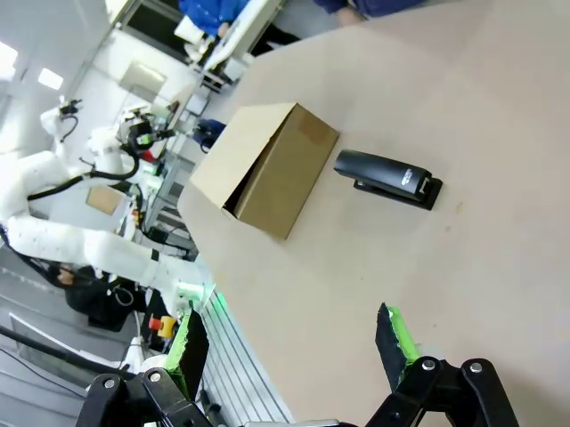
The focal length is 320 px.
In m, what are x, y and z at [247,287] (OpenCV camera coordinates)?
(-0.064, 0.110, 0.524)

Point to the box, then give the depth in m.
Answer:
(268,170), 0.440 m

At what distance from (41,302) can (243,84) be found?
13.348ft

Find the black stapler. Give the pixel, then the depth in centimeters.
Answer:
(387, 176), 31.0 centimeters

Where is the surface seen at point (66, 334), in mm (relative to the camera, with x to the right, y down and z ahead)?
(-2756, 1422, 3241)

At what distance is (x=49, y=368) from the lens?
244.5cm

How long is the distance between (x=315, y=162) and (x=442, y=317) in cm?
29.1

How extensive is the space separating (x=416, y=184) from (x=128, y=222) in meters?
2.58

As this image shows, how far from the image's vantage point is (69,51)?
3369mm

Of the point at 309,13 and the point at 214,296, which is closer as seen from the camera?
the point at 214,296

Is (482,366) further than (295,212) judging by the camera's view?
No

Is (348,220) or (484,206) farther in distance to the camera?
(348,220)

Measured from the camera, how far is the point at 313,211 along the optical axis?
46.0 cm

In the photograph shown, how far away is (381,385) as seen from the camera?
0.27 metres

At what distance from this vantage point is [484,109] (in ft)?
0.92

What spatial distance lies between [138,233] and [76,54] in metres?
3.66

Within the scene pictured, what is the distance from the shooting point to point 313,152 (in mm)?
463

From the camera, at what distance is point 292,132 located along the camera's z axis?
0.44 m

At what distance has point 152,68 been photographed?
16.785ft
